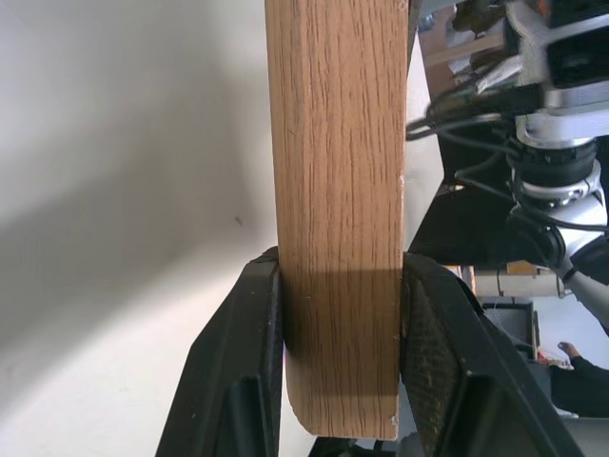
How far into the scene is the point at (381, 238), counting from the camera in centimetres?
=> 7.6 centimeters
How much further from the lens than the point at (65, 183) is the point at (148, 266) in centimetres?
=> 3.0 centimeters
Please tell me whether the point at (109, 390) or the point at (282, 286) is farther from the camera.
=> The point at (109, 390)
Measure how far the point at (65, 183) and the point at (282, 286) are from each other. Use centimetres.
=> 10.4 centimeters
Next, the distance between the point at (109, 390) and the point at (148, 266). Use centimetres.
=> 5.3 centimeters
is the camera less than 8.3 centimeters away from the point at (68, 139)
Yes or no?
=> No
